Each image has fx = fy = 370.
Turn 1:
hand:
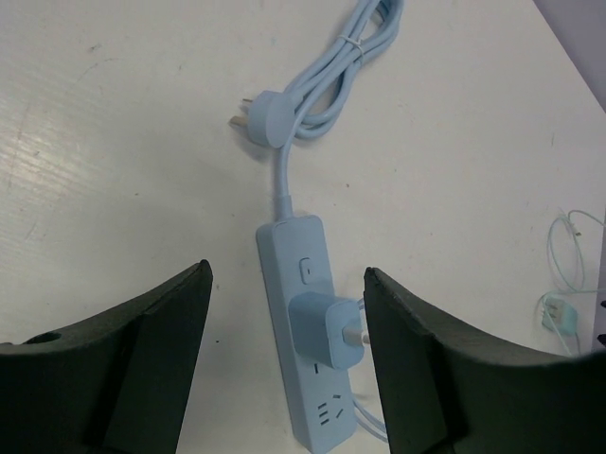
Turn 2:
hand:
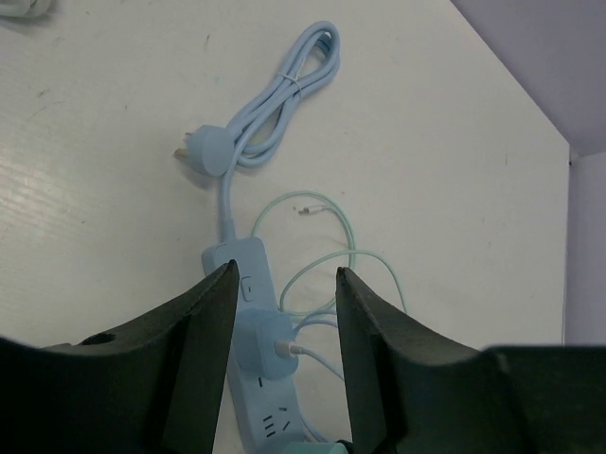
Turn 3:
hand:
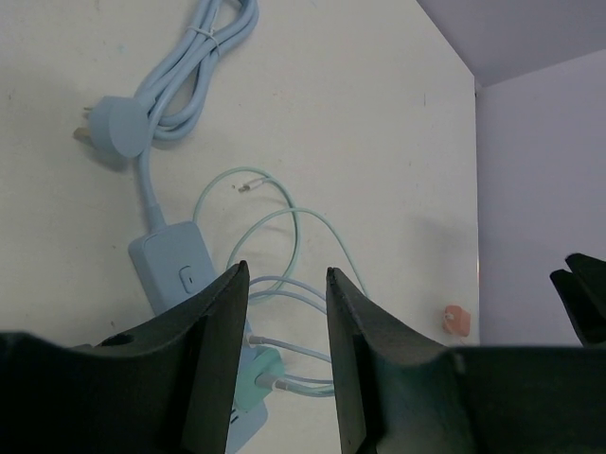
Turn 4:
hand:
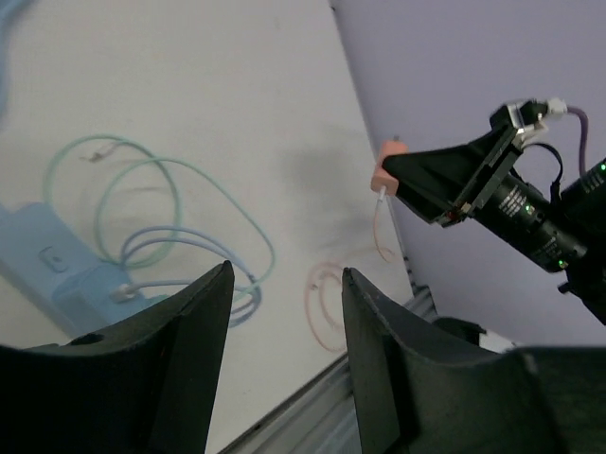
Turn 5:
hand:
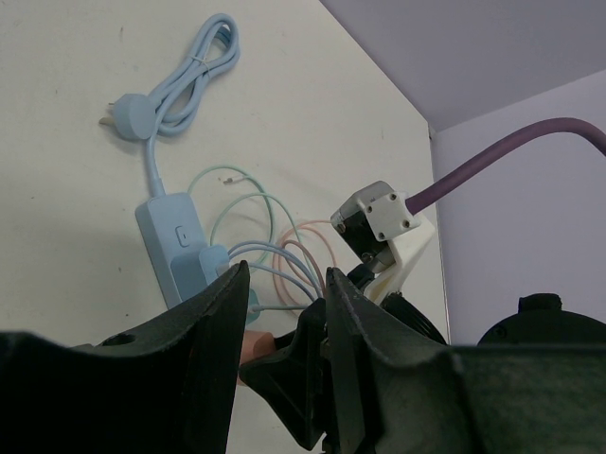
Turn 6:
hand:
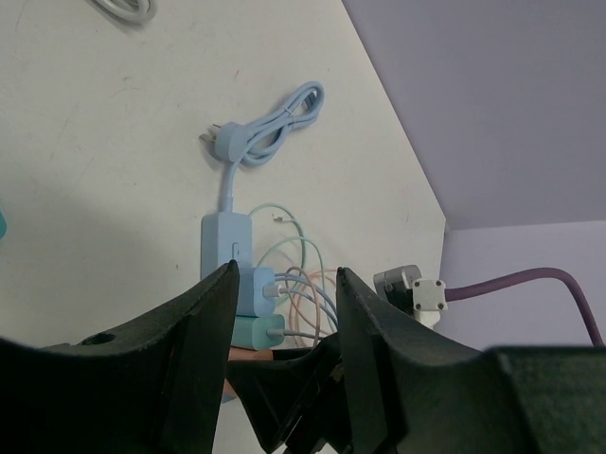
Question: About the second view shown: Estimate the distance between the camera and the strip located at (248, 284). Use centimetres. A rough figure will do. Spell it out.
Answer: twenty-eight centimetres

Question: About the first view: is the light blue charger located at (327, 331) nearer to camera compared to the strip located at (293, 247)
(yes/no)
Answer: yes

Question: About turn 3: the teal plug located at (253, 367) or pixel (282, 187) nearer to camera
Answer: the teal plug located at (253, 367)

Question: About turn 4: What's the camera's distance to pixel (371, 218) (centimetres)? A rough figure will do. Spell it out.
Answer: seventy centimetres

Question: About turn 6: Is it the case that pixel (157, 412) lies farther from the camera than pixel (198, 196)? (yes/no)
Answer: no

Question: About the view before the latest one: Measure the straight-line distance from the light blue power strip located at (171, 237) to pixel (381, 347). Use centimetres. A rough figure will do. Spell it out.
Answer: twenty-seven centimetres

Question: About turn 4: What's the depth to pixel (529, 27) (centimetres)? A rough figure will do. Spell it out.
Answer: sixty-seven centimetres

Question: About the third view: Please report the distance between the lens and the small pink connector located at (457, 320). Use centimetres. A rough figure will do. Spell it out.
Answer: fifty-nine centimetres

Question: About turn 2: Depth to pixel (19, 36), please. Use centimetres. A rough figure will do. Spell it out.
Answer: twenty-four centimetres

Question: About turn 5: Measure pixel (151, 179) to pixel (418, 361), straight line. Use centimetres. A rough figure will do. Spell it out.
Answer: thirty-three centimetres

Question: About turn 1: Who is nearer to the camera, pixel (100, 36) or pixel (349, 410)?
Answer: pixel (100, 36)

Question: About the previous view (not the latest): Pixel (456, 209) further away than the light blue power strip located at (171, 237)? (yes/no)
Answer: yes

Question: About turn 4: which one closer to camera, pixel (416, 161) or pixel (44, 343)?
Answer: pixel (44, 343)

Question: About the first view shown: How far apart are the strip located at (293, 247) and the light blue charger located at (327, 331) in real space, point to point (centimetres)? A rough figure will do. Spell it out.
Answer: six centimetres

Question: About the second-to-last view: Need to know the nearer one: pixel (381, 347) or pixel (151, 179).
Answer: pixel (381, 347)

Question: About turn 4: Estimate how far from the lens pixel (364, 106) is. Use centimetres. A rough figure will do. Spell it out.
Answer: eighty-eight centimetres

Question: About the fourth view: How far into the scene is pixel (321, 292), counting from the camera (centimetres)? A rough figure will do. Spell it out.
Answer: fifty-two centimetres

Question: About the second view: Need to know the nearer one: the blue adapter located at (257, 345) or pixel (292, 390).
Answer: the blue adapter located at (257, 345)

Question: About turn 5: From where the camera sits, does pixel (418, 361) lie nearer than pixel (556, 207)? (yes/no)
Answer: yes

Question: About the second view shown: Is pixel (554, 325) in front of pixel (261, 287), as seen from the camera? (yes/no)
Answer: no

